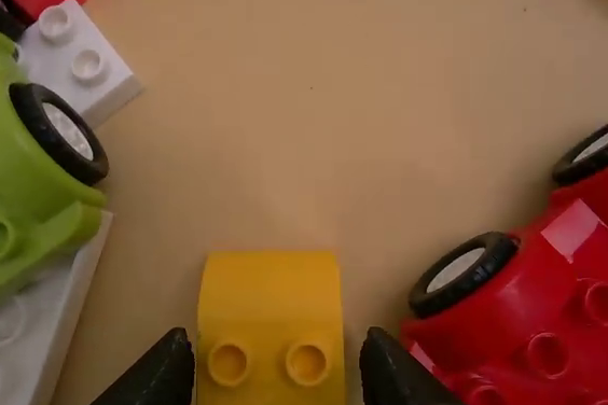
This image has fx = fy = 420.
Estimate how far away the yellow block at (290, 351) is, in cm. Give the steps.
True span ≈ 3.0 cm
Endpoints: (196, 351), (344, 351)
Span in pixels = 344 - 196 = 148 px
Depth = focal length * true span / span in pixels = 420 * 3.0 / 148 = 8.5 cm
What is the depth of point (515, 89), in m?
0.116
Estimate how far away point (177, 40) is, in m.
0.125
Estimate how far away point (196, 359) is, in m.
0.087
